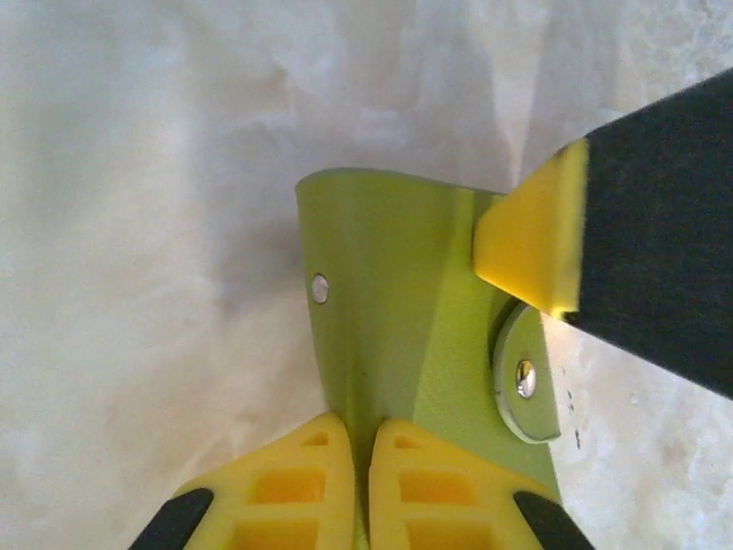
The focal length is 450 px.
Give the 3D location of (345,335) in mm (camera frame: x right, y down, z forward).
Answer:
(-3, 11, 91)

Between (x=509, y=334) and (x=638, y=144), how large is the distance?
0.197 feet

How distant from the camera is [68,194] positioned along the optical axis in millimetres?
89

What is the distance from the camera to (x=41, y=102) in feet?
0.29

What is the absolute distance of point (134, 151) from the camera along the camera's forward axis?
97 millimetres

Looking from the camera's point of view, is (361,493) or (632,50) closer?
(361,493)

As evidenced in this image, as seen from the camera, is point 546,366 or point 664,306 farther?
point 546,366

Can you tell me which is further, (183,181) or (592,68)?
(592,68)

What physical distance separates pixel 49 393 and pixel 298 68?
9.5 centimetres

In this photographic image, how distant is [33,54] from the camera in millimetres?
89

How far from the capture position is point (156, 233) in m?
0.10

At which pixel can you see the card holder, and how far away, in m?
(389, 288), 0.095 m

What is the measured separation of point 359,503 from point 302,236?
5.3cm

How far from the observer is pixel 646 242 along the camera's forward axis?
0.07 metres

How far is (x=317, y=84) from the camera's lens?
12.2 cm

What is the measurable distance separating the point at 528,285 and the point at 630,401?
0.13 meters

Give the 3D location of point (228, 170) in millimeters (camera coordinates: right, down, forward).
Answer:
(-31, -26, 107)

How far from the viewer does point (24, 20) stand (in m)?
0.09
